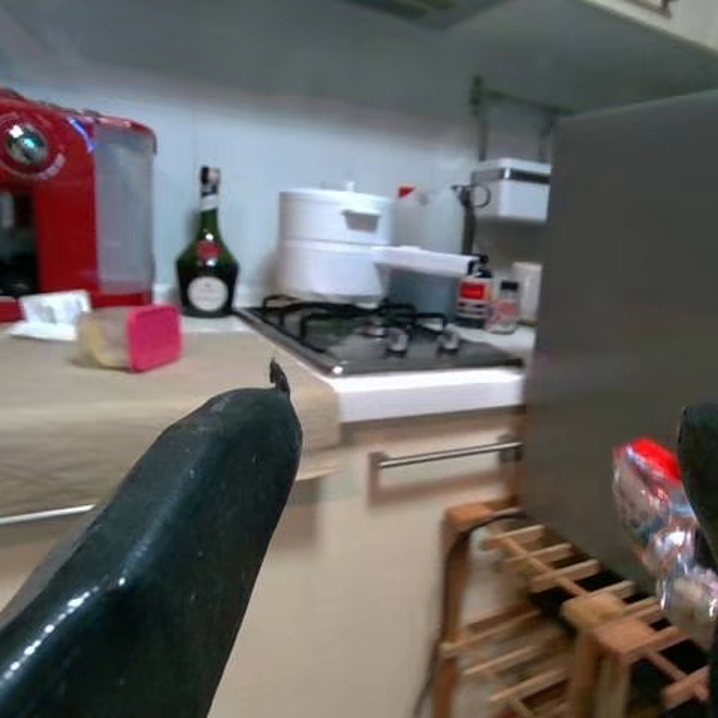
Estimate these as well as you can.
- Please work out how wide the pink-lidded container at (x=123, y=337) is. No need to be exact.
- I'd put it at 6 centimetres.
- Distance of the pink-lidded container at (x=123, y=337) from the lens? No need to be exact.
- Around 58 centimetres.
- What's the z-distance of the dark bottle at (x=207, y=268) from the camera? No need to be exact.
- It's roughly 95 centimetres from the lens.
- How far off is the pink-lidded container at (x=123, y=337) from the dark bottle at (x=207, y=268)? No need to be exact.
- Roughly 39 centimetres in a straight line.
